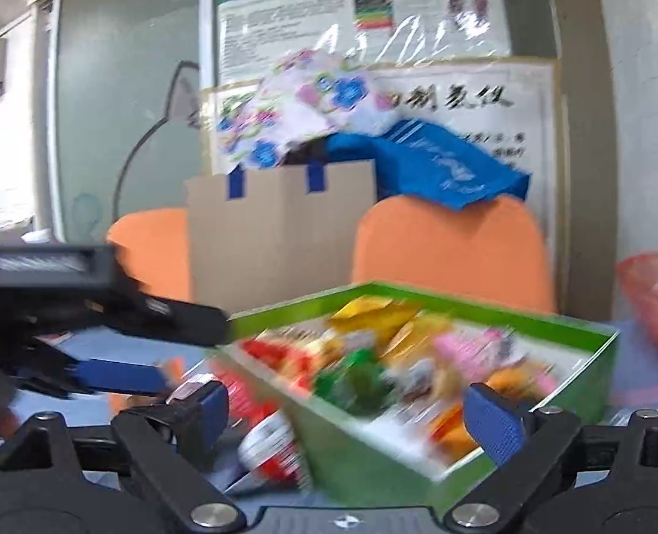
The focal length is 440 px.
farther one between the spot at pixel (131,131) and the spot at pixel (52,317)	The spot at pixel (131,131)
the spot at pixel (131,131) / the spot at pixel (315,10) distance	0.68 m
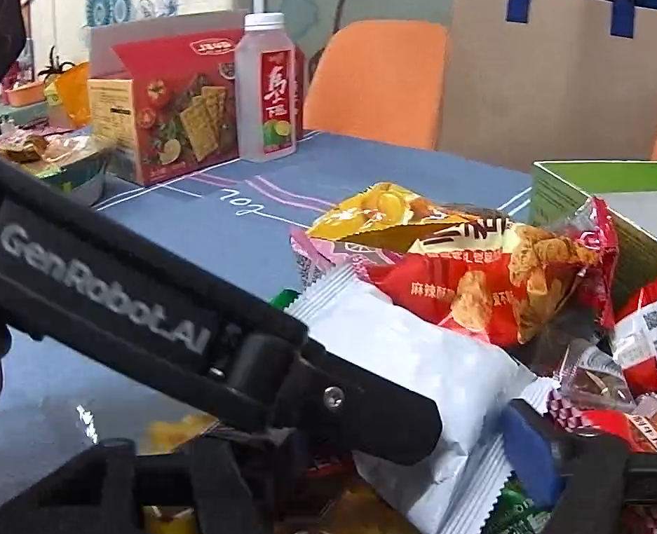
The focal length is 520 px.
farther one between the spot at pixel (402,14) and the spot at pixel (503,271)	The spot at pixel (402,14)
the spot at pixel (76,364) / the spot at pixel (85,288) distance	0.21 m
